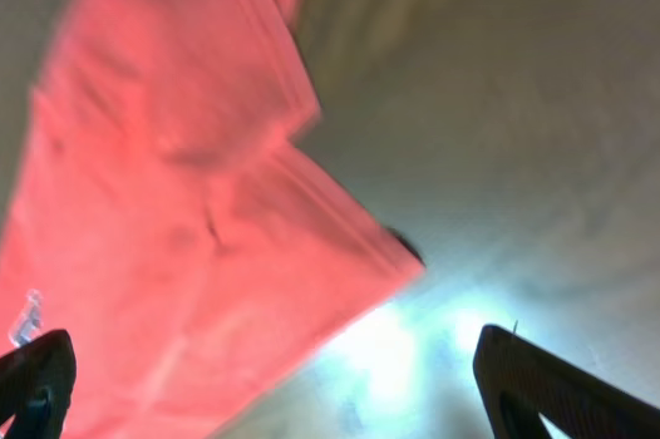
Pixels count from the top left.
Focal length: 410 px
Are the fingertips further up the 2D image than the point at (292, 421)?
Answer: yes
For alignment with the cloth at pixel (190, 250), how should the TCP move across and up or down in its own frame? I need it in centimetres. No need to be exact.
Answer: 6 to the left and 8 down
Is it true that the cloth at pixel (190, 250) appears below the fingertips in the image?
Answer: no
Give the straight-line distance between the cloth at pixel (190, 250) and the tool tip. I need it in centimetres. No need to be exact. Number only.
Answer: 22
